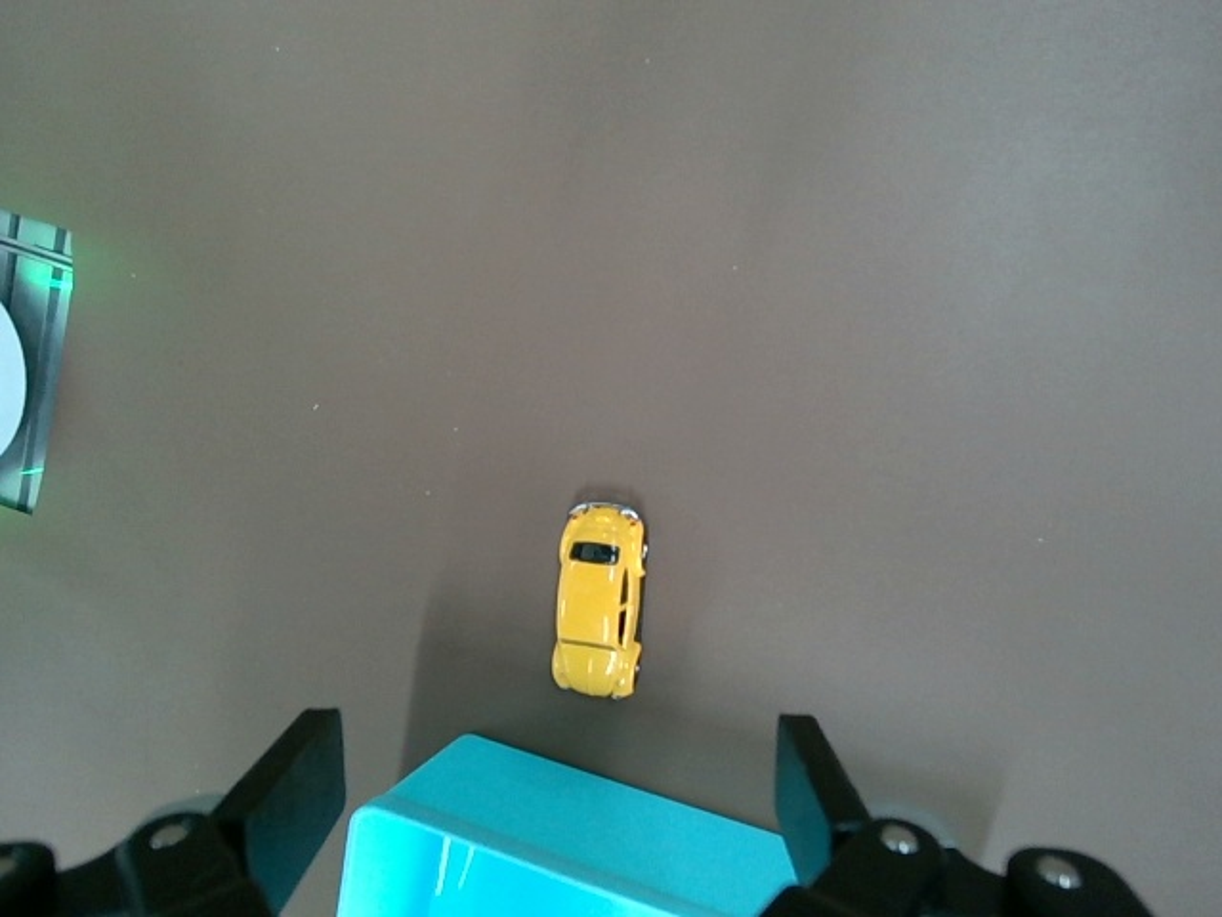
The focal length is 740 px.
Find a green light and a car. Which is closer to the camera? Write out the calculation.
Green light: pixel (29, 363), depth ≈ 50.3 cm
Car: pixel (600, 597), depth ≈ 38.6 cm
Comparison: 38.6 < 50.3
Answer: car
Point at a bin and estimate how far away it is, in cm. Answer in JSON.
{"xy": [573, 839], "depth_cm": 35.7}
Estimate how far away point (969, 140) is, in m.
0.351
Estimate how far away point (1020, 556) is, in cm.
36.6
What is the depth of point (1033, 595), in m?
0.366
